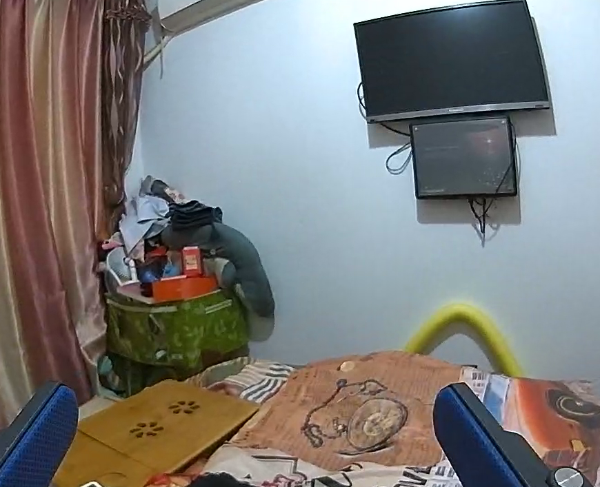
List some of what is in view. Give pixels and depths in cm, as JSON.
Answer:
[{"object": "green bin", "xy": [176, 337], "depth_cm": 167.0}, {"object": "wooden lap desk", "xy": [163, 430], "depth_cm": 84.7}]

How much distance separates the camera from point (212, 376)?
1.249 meters

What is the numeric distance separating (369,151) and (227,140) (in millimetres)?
716

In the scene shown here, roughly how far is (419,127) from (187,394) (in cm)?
120.2

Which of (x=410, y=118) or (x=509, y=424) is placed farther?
(x=410, y=118)

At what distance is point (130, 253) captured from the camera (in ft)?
6.363

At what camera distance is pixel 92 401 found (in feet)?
4.203

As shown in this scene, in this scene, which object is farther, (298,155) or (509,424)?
(298,155)

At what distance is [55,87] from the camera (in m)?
1.740

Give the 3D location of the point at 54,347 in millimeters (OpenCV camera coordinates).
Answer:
(-1043, 438, 1564)

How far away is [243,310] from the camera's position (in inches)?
78.54

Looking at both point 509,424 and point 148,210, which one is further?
point 148,210

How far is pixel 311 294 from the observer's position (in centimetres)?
187.7

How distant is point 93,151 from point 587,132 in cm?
220.7

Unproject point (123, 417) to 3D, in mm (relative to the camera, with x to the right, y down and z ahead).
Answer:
(-415, 417, 896)

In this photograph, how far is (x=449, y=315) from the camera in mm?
1571

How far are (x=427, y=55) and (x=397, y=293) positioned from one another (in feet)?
3.087

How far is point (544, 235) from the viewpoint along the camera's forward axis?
4.573 ft
